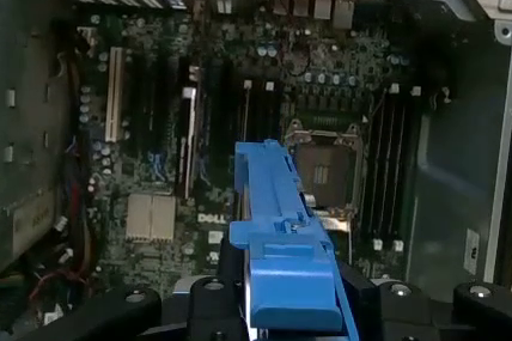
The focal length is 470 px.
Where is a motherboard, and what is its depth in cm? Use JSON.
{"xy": [200, 79], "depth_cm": 37.3}
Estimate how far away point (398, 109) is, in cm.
44.5
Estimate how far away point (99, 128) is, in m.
0.435
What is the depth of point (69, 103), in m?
0.424
